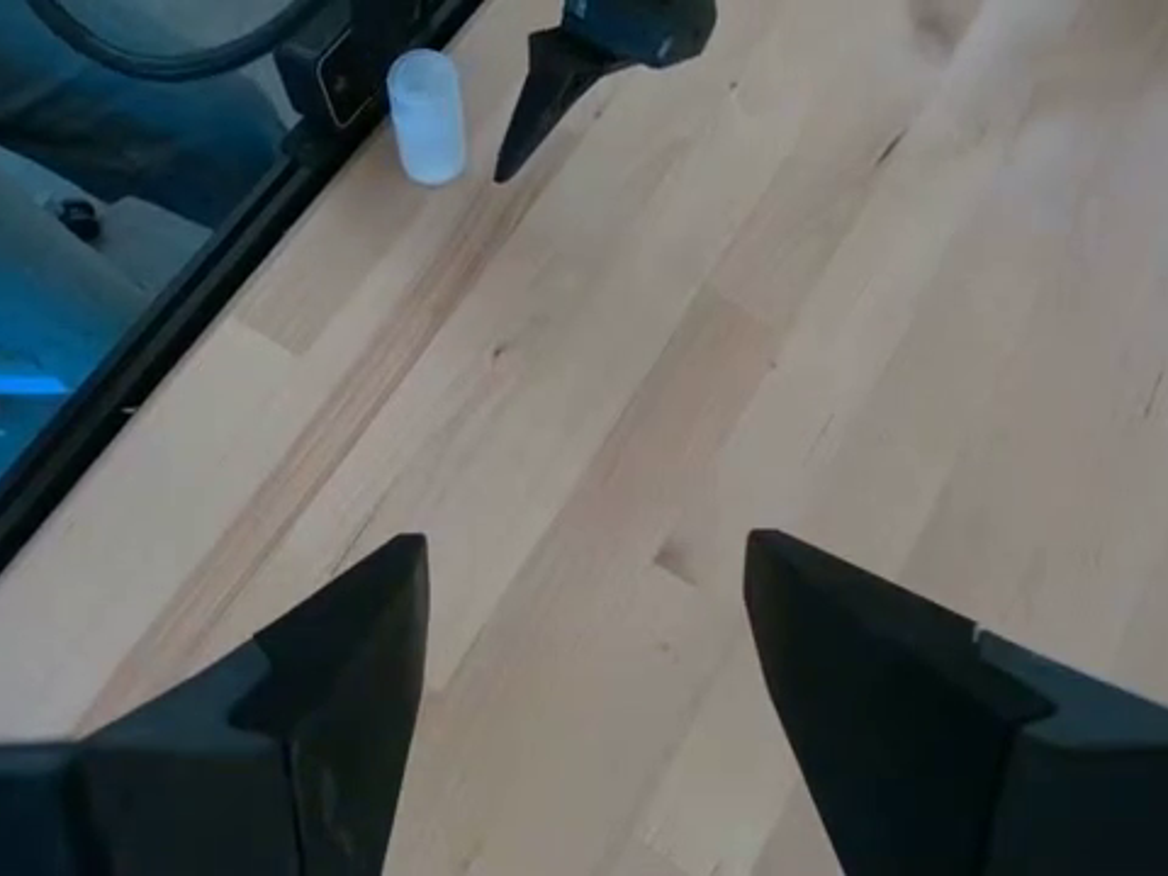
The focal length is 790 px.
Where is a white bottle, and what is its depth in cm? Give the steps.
Pixel: (424, 81)
Edge pixels: (419, 49), (434, 182)
Size in pixels = √((434 − 419)² + (182 − 49)²) = 134 px
Physical size ≈ 6.2 cm
Distance from the camera = focal length × physical size / size in pixels = 790 × 6.2 / 134 = 36.6 cm
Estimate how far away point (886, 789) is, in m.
0.077
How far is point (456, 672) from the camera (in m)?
0.335
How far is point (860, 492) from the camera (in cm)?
35.7
